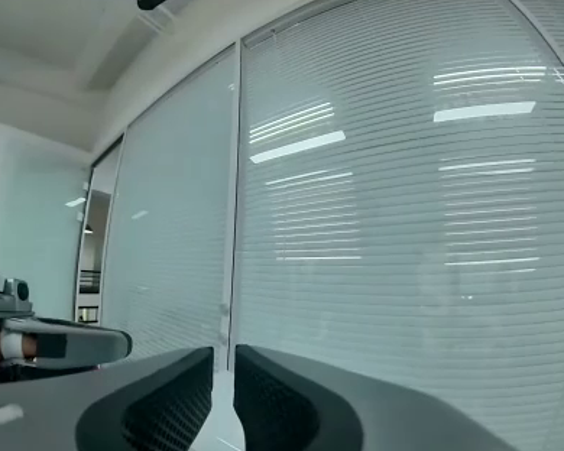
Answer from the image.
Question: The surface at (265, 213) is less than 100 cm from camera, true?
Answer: yes

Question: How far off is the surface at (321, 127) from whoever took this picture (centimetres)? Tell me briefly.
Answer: 71.4 cm from the camera.

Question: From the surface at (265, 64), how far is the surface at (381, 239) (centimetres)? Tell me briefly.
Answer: ~91.3 cm

